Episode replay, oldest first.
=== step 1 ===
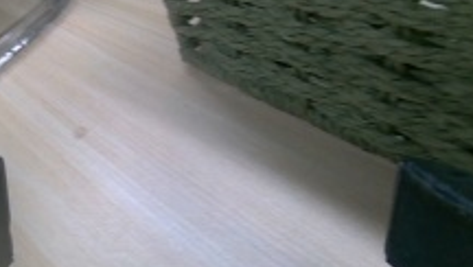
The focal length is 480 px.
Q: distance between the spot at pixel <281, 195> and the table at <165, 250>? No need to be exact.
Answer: 4 centimeters
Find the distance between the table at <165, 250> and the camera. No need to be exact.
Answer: 15 centimeters
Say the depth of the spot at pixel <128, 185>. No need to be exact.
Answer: 17 centimeters
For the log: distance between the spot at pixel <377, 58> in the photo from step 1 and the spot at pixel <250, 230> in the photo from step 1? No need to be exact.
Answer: 6 centimeters
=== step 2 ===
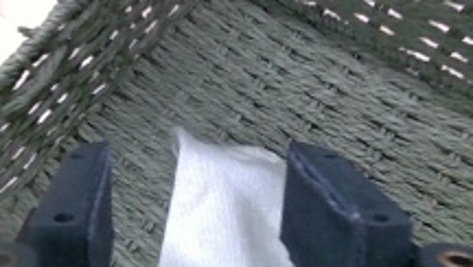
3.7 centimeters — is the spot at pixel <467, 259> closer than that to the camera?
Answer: No
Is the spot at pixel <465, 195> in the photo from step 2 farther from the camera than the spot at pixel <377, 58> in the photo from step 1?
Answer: Yes
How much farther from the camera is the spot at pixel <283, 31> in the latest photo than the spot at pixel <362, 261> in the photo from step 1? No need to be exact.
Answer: 9 centimeters
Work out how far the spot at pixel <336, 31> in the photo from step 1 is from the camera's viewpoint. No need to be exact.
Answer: 13 centimeters
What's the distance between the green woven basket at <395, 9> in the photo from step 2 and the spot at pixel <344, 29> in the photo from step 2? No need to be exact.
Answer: 3 centimeters
